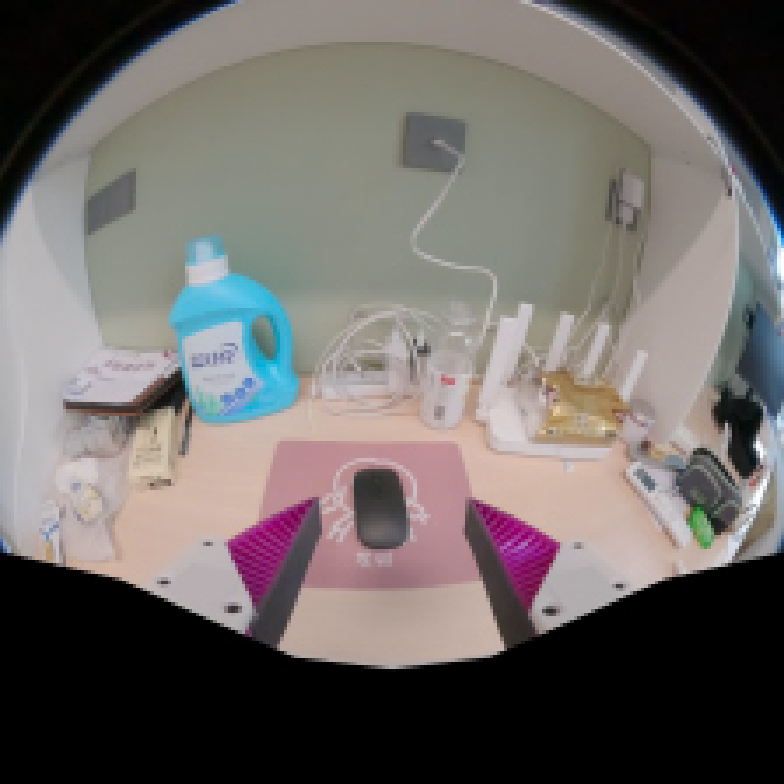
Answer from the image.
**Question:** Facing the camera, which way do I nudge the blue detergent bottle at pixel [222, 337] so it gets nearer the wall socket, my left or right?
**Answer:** Left

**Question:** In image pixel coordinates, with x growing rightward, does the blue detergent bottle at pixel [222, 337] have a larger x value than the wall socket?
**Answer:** No

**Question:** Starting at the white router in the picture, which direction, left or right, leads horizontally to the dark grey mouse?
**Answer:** Left

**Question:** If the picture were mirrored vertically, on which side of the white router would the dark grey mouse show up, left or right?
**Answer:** Left

